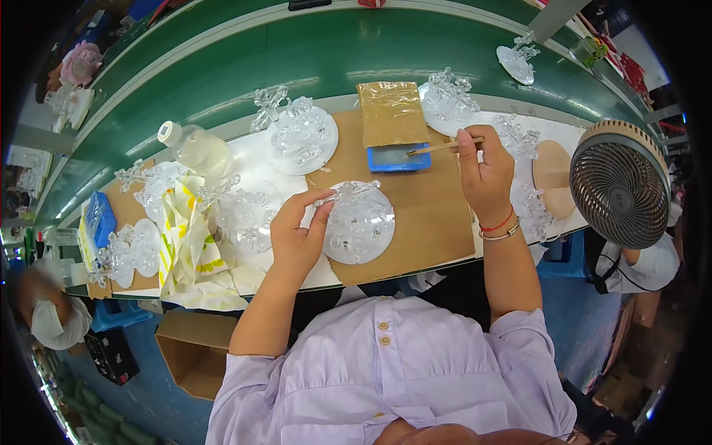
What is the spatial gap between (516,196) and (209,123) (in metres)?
0.632

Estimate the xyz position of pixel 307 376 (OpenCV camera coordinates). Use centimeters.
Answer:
(-4.9, 16.0, 21.5)

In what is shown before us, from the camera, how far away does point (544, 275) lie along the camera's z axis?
1.001 meters

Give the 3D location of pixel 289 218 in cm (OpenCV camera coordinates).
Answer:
(-7.1, -1.5, 25.6)

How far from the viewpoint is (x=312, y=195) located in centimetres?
25.6

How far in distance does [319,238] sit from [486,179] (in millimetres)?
204

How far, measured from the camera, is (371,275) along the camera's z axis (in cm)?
37.3

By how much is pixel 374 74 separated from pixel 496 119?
0.826 ft

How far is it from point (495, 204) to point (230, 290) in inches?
16.76

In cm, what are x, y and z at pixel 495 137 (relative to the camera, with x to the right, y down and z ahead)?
(14.6, -9.5, 18.3)

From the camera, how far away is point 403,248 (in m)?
0.371

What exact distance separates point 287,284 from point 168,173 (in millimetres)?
361

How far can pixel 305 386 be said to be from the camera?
0.202 meters

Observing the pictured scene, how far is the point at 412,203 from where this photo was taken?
1.214 feet

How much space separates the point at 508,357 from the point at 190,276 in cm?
46.0

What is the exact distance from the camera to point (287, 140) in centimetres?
35.8

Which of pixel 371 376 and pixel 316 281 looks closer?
pixel 371 376

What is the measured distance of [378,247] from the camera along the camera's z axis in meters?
0.363

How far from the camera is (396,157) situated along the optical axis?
13.59 inches
